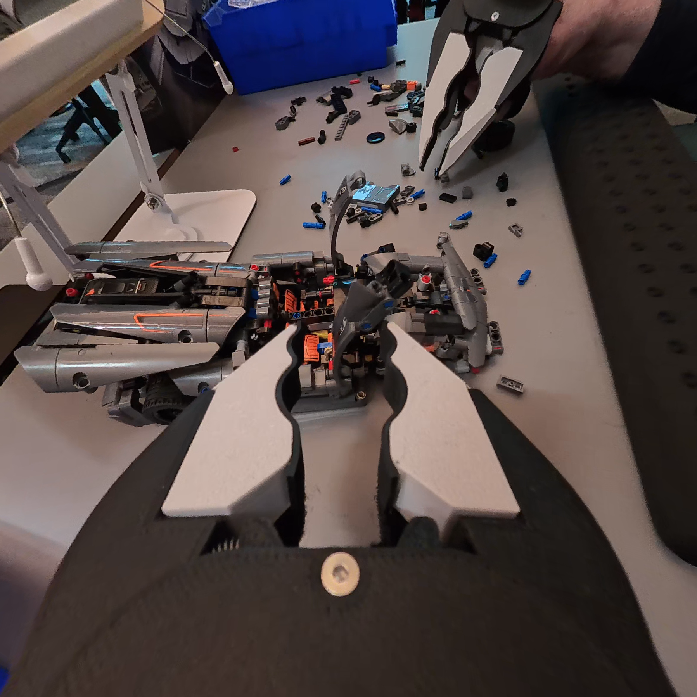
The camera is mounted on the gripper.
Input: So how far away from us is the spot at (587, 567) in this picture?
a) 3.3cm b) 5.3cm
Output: b)
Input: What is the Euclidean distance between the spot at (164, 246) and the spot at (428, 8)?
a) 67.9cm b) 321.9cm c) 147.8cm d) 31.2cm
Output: b)
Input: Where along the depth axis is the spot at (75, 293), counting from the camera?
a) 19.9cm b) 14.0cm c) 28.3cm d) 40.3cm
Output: a)
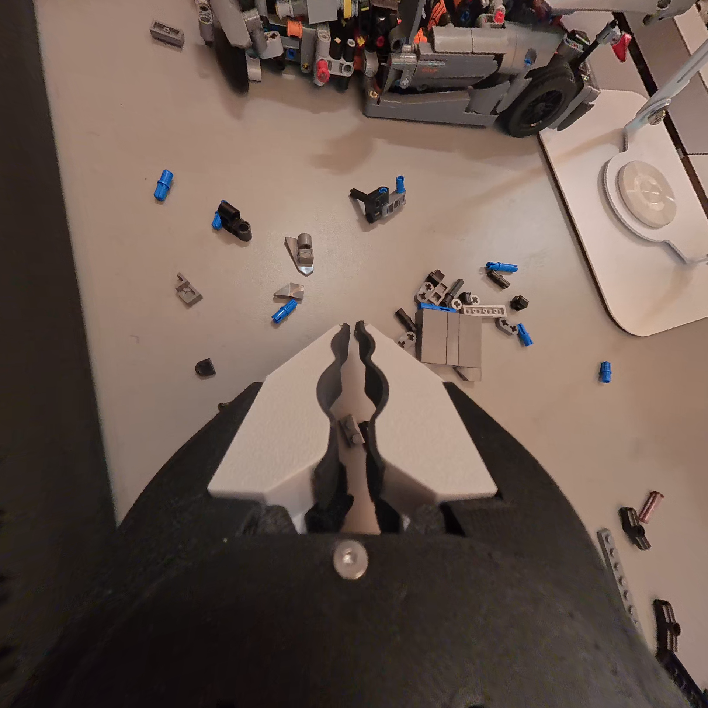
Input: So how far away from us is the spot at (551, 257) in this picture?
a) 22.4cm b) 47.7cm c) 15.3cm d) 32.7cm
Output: a)
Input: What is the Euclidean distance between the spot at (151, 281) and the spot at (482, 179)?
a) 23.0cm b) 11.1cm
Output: a)
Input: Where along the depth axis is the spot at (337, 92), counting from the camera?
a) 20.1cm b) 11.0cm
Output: a)
